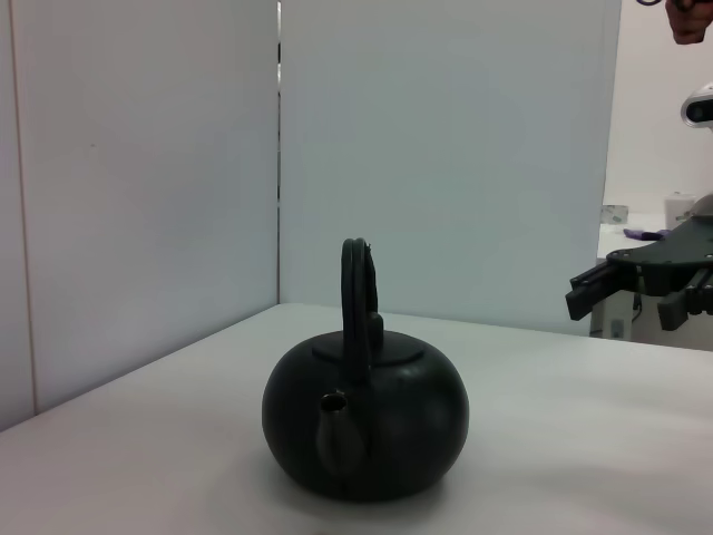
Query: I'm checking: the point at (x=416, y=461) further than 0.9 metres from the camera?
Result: nope
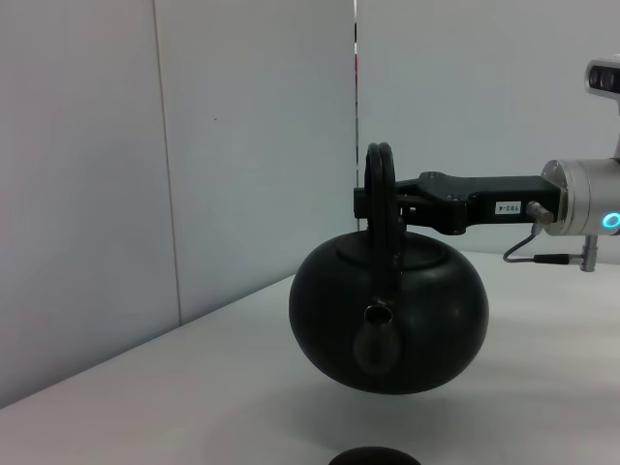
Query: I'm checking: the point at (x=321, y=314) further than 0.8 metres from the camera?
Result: nope
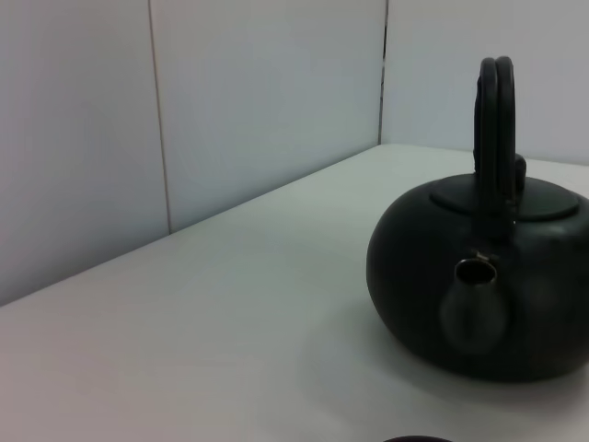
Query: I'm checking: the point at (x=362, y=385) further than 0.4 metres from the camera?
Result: nope
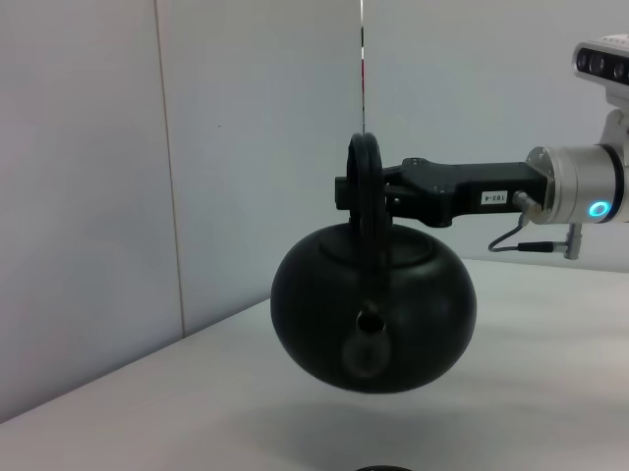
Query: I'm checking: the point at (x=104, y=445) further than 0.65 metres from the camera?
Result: nope
